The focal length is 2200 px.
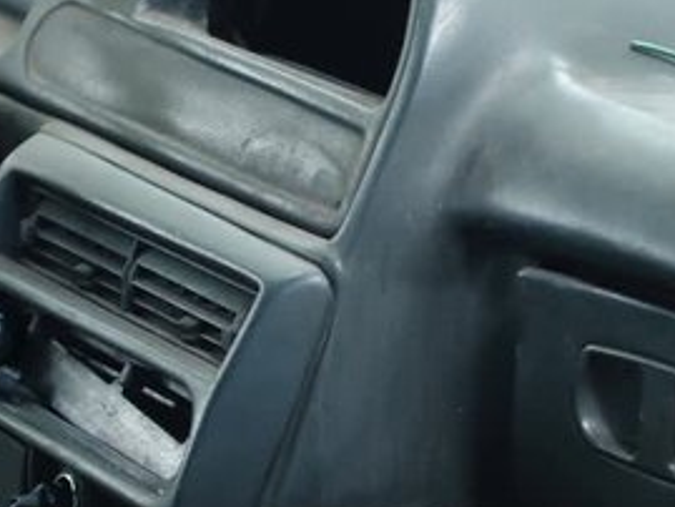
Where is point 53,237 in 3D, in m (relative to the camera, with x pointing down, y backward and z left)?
(-0.01, -1.53, 0.20)

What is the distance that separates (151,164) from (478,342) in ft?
0.92

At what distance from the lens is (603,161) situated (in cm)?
128

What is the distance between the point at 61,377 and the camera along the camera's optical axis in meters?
1.51

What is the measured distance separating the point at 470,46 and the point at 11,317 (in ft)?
1.33

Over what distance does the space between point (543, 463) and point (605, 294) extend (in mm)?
127

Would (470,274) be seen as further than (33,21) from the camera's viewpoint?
No

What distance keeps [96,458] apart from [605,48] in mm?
420

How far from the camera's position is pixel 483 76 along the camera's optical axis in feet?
4.41

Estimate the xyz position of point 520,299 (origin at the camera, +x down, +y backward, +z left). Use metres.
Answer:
(0.03, -1.33, -0.11)

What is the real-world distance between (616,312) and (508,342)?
0.09 meters

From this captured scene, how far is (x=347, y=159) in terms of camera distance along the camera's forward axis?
53.5 inches

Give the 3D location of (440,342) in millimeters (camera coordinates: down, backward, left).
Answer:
(54, -1344, -63)

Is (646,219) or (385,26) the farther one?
(385,26)

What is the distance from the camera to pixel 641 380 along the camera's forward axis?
1288 millimetres

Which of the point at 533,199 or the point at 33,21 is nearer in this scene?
the point at 533,199

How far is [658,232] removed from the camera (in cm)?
125

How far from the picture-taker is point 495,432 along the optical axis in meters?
1.37

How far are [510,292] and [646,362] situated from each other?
10 centimetres

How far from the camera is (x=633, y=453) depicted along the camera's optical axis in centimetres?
130

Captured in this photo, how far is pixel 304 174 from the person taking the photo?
1383 mm
